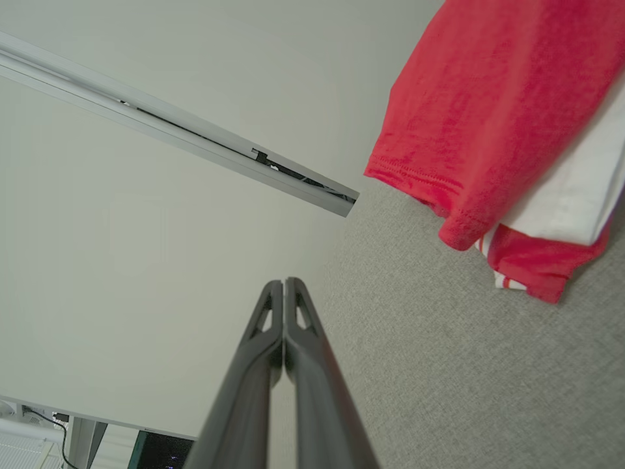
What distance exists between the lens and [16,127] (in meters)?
0.590

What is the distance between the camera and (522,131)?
153 millimetres

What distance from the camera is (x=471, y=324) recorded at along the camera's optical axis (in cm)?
18.9

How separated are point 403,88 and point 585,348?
184mm

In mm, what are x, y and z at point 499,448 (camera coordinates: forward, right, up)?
(149, 88, -101)

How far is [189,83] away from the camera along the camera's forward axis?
1.999 ft

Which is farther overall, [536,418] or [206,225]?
[206,225]

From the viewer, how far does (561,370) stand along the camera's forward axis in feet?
0.470

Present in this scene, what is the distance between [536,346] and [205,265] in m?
0.718

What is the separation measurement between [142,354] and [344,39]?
36.50 inches

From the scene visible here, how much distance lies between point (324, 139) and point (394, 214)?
16.27 inches

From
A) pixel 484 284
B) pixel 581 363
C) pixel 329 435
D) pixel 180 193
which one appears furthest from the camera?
pixel 180 193

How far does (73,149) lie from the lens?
0.624 m

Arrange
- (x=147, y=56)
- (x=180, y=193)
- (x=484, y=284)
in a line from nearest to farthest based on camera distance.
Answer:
1. (x=484, y=284)
2. (x=147, y=56)
3. (x=180, y=193)

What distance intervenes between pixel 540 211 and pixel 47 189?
33.34 inches

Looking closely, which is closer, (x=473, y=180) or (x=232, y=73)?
(x=473, y=180)

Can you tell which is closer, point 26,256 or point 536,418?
point 536,418

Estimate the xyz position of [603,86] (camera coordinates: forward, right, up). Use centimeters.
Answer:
(13.8, 11.5, 5.9)

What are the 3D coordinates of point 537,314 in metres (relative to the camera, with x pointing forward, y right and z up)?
(0.162, 0.109, -0.039)

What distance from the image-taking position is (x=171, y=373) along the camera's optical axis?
906 mm

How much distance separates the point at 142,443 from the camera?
1.481 meters

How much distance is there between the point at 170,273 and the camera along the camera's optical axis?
30.21 inches

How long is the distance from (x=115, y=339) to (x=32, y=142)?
53.7cm
